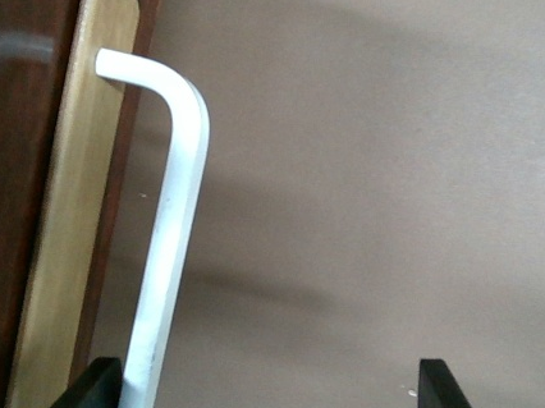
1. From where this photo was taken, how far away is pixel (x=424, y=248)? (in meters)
About 0.269m.
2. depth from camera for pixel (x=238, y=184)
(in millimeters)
About 286mm.
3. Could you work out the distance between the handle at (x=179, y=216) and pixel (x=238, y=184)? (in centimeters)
About 15.2cm.
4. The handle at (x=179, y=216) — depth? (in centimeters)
About 13.5cm.
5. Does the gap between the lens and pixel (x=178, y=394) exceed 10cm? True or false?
True.
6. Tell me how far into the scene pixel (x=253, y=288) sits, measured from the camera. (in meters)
About 0.289m.
